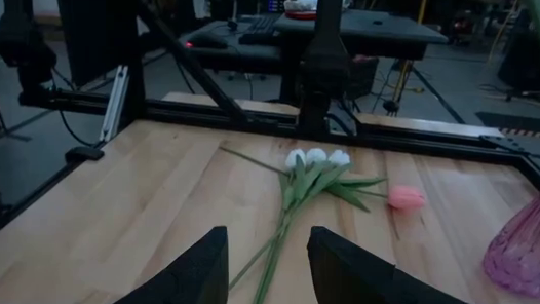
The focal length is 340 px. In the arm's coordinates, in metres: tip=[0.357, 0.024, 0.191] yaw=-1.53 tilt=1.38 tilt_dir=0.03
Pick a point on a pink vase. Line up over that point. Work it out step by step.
Pink vase: at (533, 253)
Going straight down, the gripper lands: below the picture
Offset right in the picture: about 0.278 m
Offset up in the picture: about 0.154 m
Picture right, in the arm's axes = (cos(yaw), sin(yaw)) = (cos(-1.53), sin(-1.53)) = (0.041, -0.999)
Picture up, in the arm's axes = (-sin(yaw), cos(yaw)) = (0.999, 0.041)
Move = offset right * picture right + offset up * picture up = 0.278 * (0.041, -0.999) + 0.154 * (0.999, 0.041) = (0.165, -0.271) m
Target = tip + move = (0.357, 0.024) + (0.165, -0.271) = (0.522, -0.247) m
Length of the move = sqrt(0.165^2 + (-0.271)^2) = 0.317 m
Lined up already (within 0.02 m)? 0.317 >= 0.02, so no
